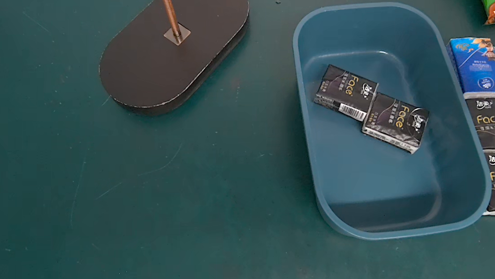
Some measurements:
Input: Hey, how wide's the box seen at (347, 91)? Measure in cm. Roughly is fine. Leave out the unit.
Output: 6
